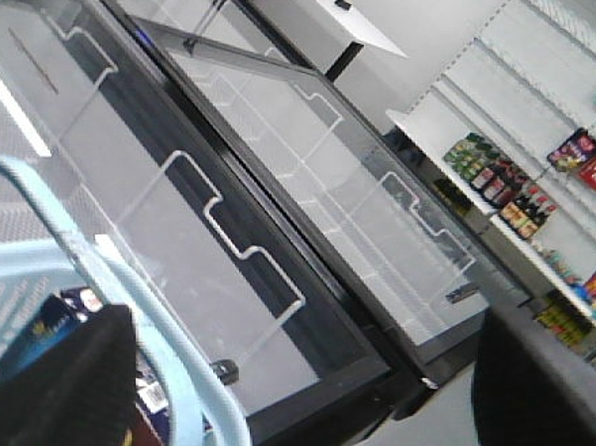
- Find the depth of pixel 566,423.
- about 88 mm
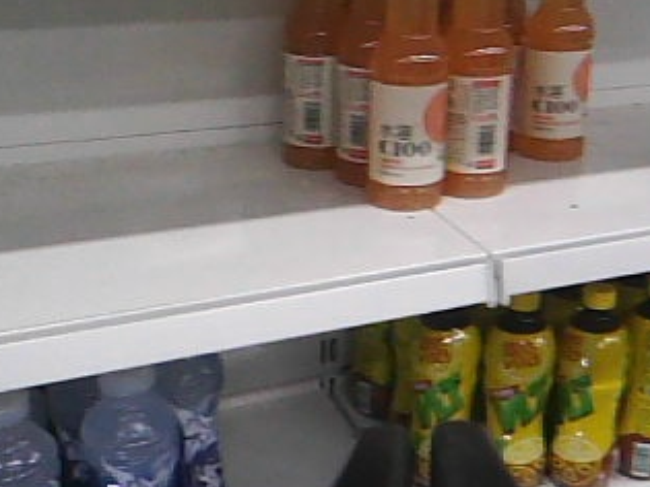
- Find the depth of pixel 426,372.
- about 910 mm
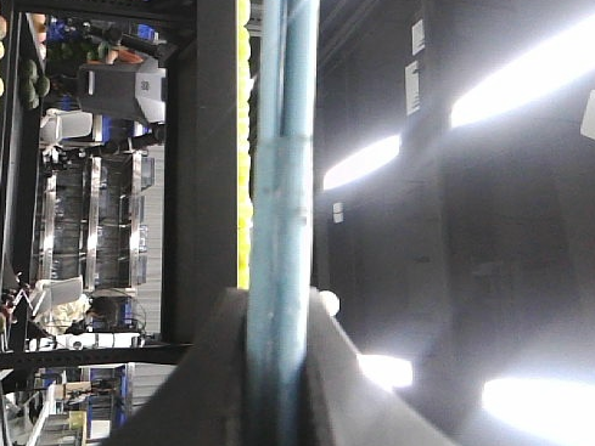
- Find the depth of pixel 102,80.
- about 2732 mm
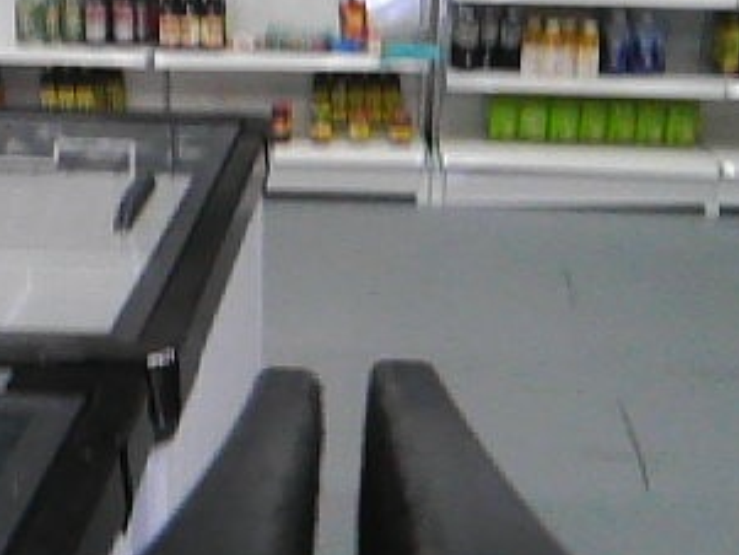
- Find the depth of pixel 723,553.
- about 2262 mm
